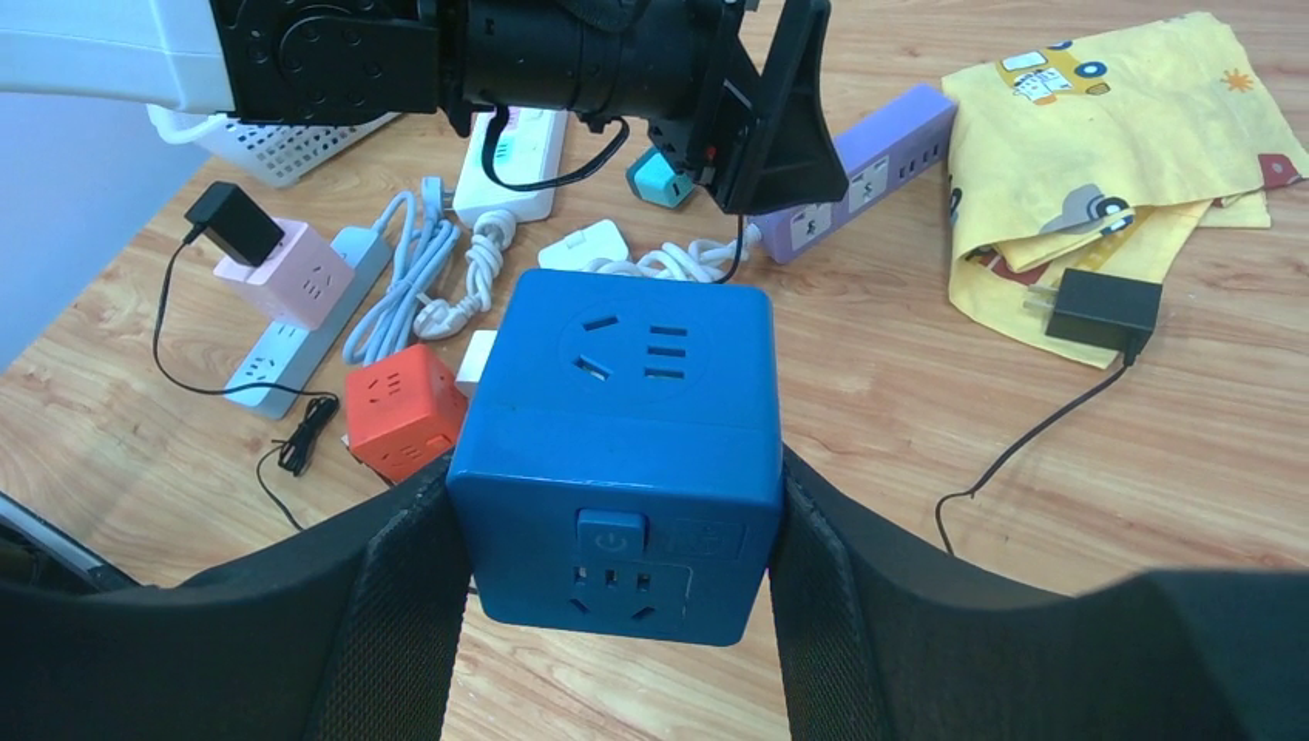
> Working right-to-left across the frame, which of the blue cube socket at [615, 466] and the black adapter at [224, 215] gets handled last, the black adapter or the blue cube socket?
The black adapter
> Suppose the camera were aimed squarely at the blue cube socket. Which way, left or right, should it pan to center the black adapter?
Left
> If objects in the photo were listed from top to bottom, which of the blue cube socket or the black adapter would come later?
The blue cube socket
> If the camera fired its flash, would the black adapter catch less of that light than the blue cube socket?
Yes
